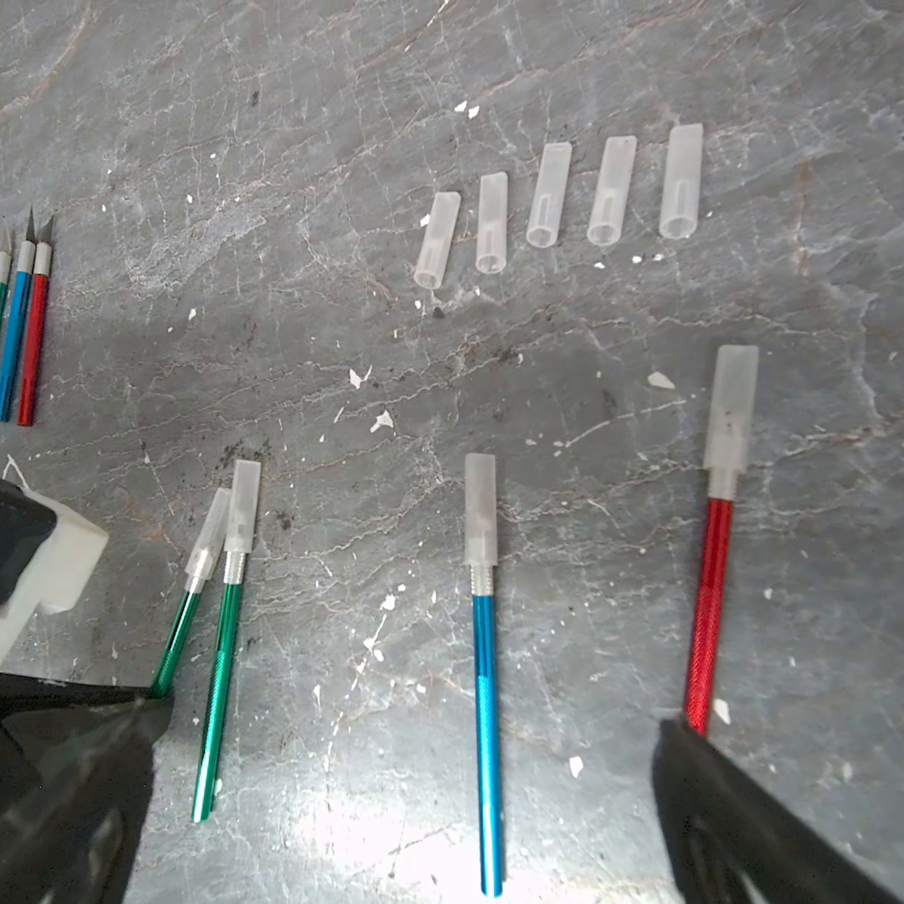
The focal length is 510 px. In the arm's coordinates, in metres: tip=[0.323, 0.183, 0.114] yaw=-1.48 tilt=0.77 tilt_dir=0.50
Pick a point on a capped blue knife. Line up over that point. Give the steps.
Capped blue knife: at (484, 665)
Where the gripper would land: (510, 663)
Error right in the picture ≈ -0.009 m
Error up in the picture ≈ 0.000 m
Picture right, in the arm's axes = (cos(yaw), sin(yaw)) = (cos(-1.48), sin(-1.48)) = (0.091, -0.996)
Picture up, in the arm's axes = (-sin(yaw), cos(yaw)) = (0.996, 0.091)
Move = error right * picture right + error up * picture up = -0.009 * (0.091, -0.996) + 0.000 * (0.996, 0.091) = (-0.001, 0.009) m
Target = tip + move = (0.323, 0.183) + (-0.001, 0.009) = (0.322, 0.192) m
Distance to move = sqrt((-0.001)^2 + 0.009^2) = 0.009 m
Already lined up (within 0.02 m)? 0.009 < 0.02, so yes
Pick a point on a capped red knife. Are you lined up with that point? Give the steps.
Capped red knife: at (710, 596)
Where the gripper would land: (510, 663)
Error right in the picture ≈ 0.066 m
Error up in the picture ≈ 0.023 m
Picture right, in the arm's axes = (cos(yaw), sin(yaw)) = (cos(-1.48), sin(-1.48)) = (0.091, -0.996)
Picture up, in the arm's axes = (-sin(yaw), cos(yaw)) = (0.996, 0.091)
Move = error right * picture right + error up * picture up = 0.066 * (0.091, -0.996) + 0.023 * (0.996, 0.091) = (0.029, -0.064) m
Target = tip + move = (0.323, 0.183) + (0.029, -0.064) = (0.352, 0.119) m
Distance to move = sqrt(0.029^2 + (-0.064)^2) = 0.070 m
Lined up (within 0.02 m)? 0.070 >= 0.02, so no
